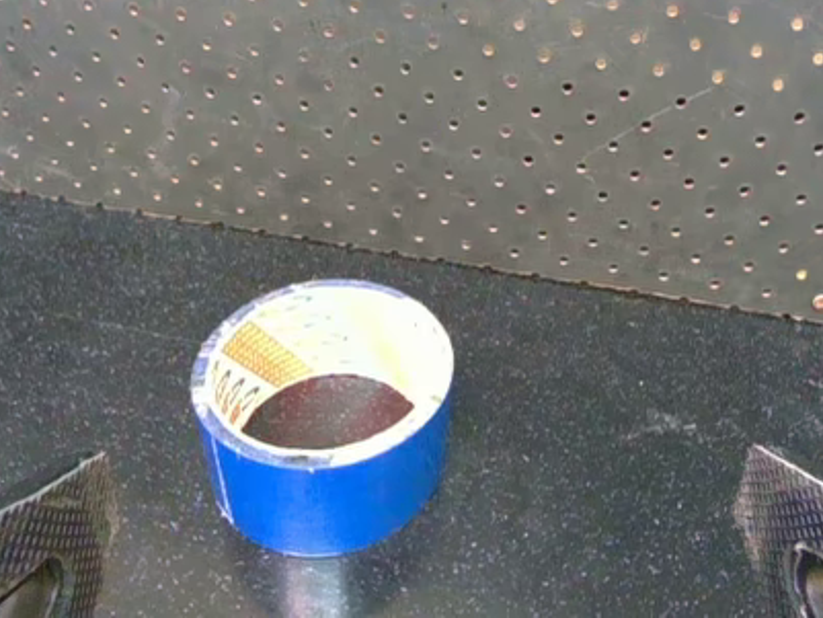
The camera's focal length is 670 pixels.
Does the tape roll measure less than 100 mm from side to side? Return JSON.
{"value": true}

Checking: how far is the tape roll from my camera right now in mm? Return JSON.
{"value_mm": 283}

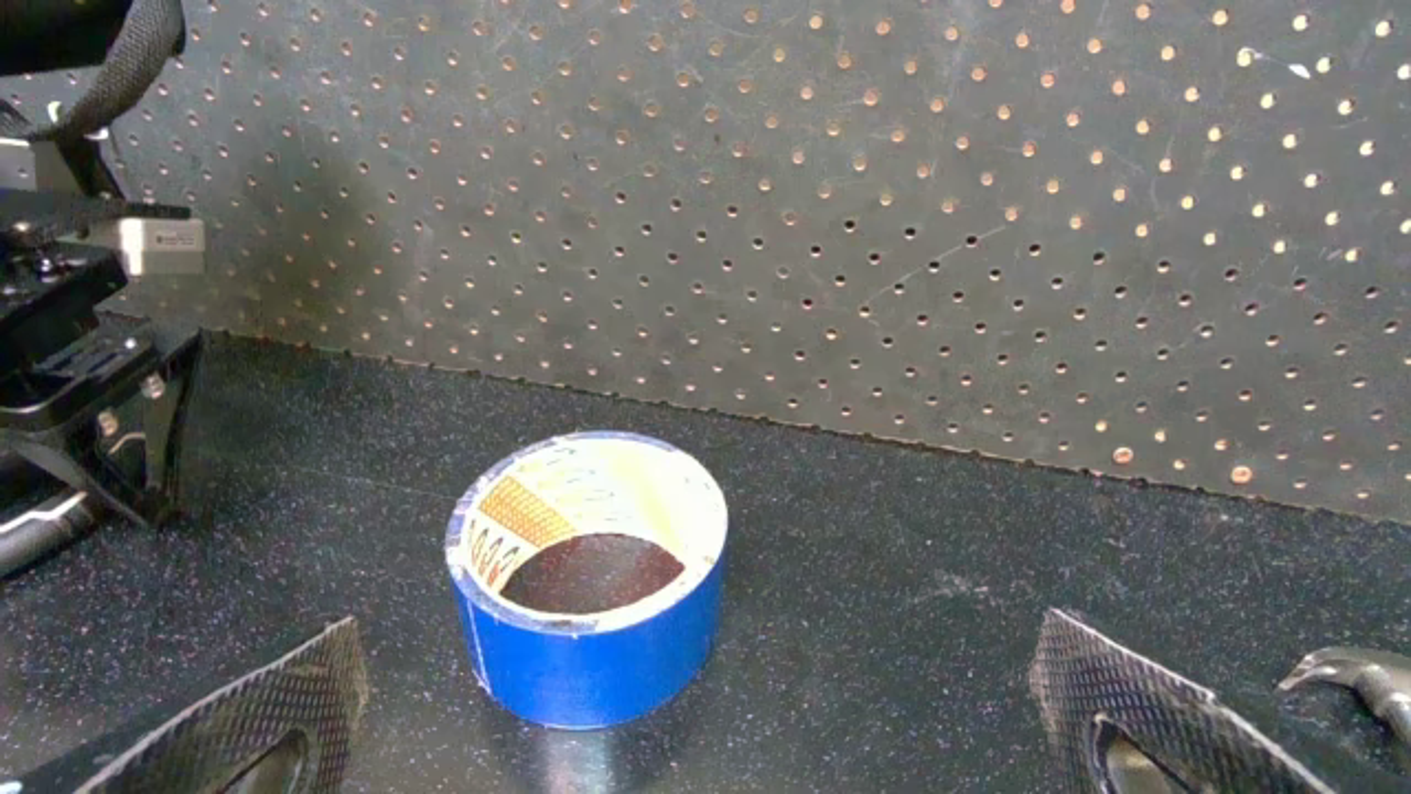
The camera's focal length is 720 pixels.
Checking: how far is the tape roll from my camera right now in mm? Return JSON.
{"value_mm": 208}

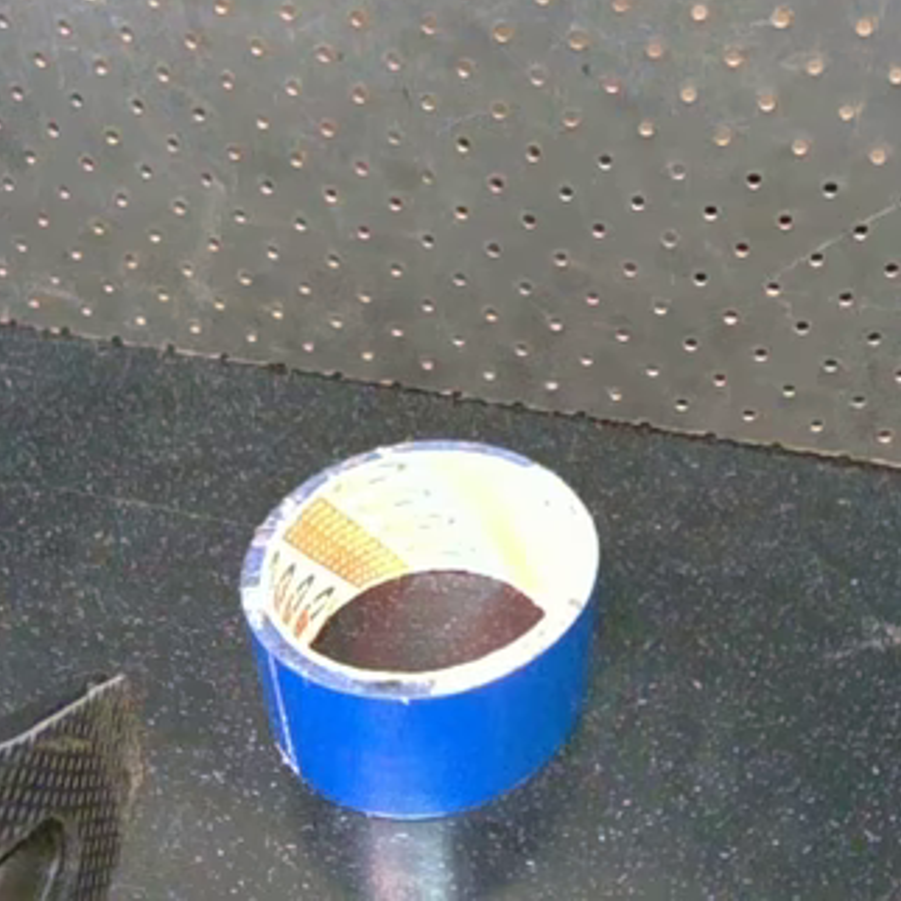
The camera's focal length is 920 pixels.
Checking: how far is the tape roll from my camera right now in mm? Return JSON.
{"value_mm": 208}

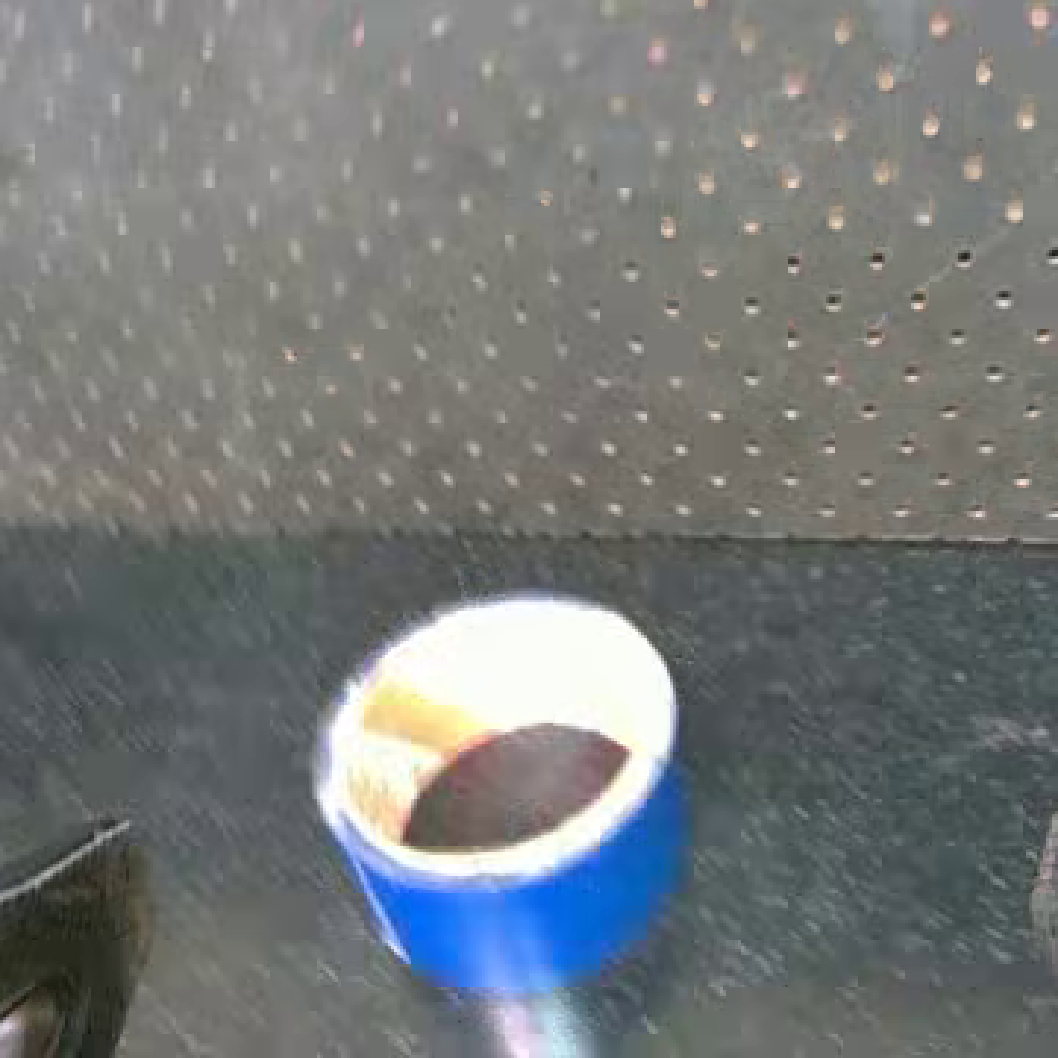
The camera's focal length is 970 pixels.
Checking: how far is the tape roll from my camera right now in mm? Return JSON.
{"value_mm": 212}

